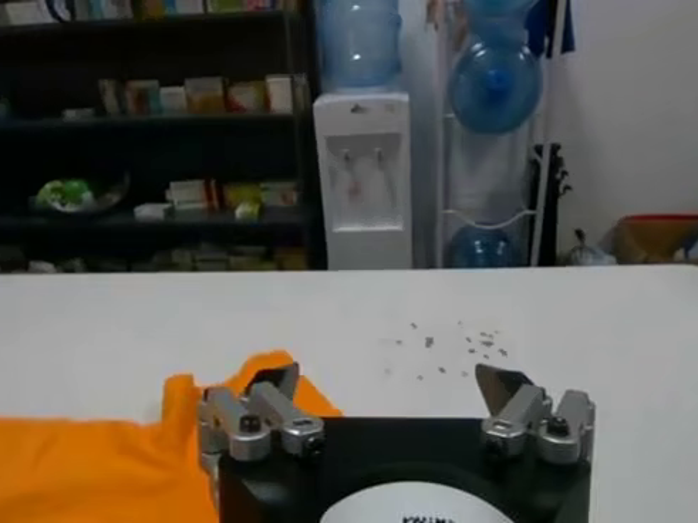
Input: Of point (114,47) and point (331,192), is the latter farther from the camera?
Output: no
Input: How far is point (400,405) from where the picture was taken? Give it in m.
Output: 0.4 meters
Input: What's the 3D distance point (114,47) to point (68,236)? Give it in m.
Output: 0.8 meters
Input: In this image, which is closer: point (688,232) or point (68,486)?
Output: point (68,486)
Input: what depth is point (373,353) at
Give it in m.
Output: 0.4 meters
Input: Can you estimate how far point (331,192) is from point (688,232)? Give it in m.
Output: 1.4 meters
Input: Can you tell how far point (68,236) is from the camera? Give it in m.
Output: 2.1 meters
